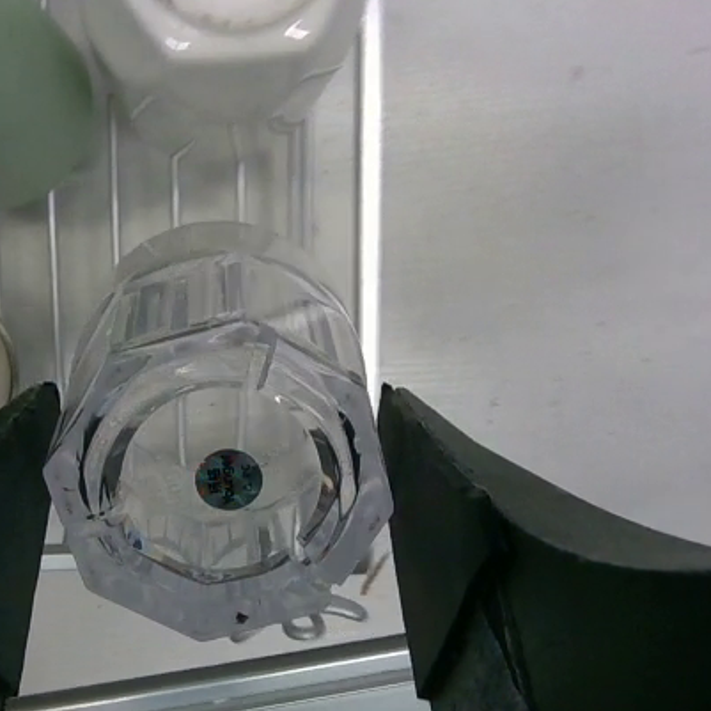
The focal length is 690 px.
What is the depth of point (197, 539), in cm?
13.5
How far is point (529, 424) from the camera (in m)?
0.345
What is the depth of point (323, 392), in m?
0.129
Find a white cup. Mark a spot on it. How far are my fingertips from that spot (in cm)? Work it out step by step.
Where the fingertips would meet: at (219, 440), depth ≈ 14.8 cm
White cup: at (224, 0), depth ≈ 15.3 cm
Ahead = object depth - fingertip depth = 15.3 - 14.8 = 0.5 cm
Right of the fingertips ≈ 0.1 cm
Down from the fingertips ≈ -9.7 cm
Total distance = sqrt(ahead^2 + right^2 + down^2) = sqrt(0.5^2 + 0.1^2 + (-9.7)^2) = 9.7 cm
